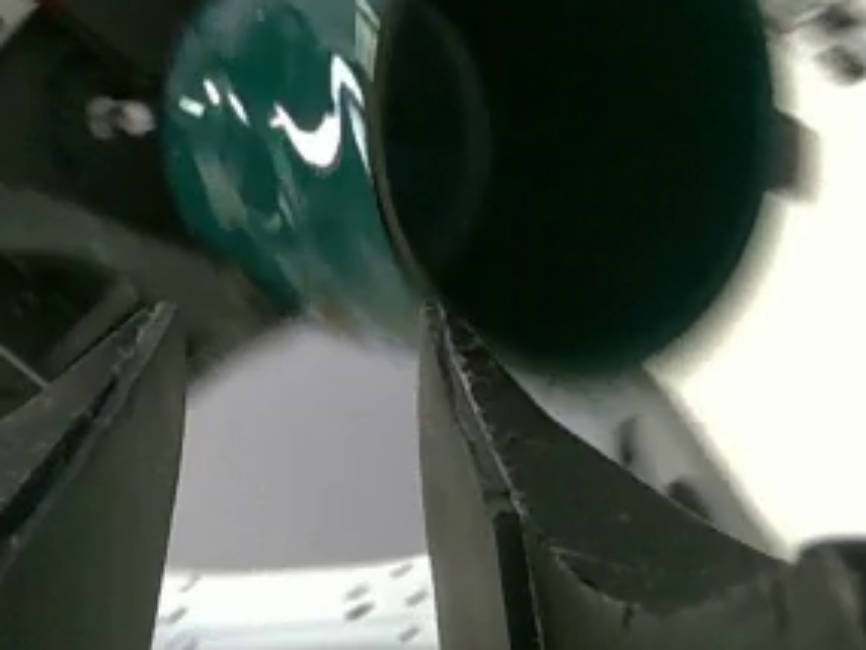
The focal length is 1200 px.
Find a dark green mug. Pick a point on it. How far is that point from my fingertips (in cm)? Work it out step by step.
Where the fingertips would meet: at (297, 333), depth ≈ 14.9 cm
Dark green mug: at (481, 98), depth ≈ 26.0 cm
Forward = object depth - fingertip depth = 26.0 - 14.9 = 11.1 cm
Right of the fingertips ≈ 3.6 cm
Down from the fingertips ≈ -3.7 cm
Total distance = sqrt(forward^2 + right^2 + down^2) = sqrt(11.1^2 + 3.6^2 + (-3.7)^2) = 12.2 cm
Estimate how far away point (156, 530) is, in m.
0.129
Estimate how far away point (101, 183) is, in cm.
29.6
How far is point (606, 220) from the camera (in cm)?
23.0
